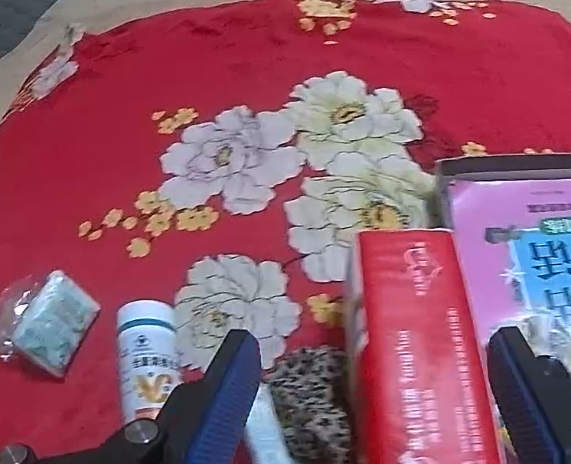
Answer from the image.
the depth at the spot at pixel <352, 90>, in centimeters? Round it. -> 53 cm
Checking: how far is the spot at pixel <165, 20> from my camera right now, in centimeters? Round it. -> 68 cm
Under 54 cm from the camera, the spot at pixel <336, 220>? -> yes
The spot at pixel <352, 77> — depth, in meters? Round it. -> 0.54 m
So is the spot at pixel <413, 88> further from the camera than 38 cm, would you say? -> yes
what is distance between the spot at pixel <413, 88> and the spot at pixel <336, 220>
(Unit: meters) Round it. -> 0.22 m
